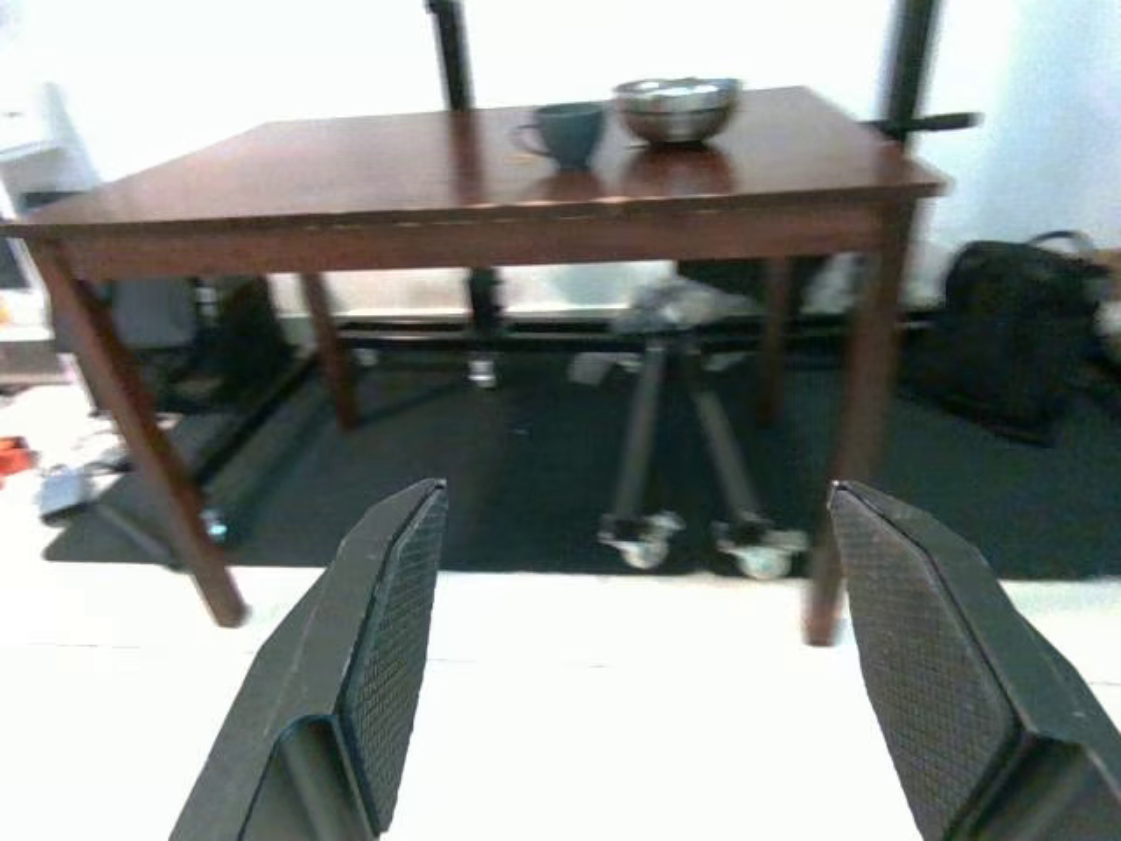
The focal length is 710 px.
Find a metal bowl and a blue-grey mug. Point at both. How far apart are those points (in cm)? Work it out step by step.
Metal bowl: at (676, 106), depth ≈ 81.3 cm
Blue-grey mug: at (570, 134), depth ≈ 80.2 cm
Difference across the image ≈ 12.8 cm
Depth difference = 81.3 - 80.2 = 1.1 cm
Straight-line distance = √(difference across the image² + depth difference²) = √(12.8² + 1.1²) = 12.8 cm
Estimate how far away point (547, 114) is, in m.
0.807
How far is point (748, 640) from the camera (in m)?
1.017
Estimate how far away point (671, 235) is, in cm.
69.5
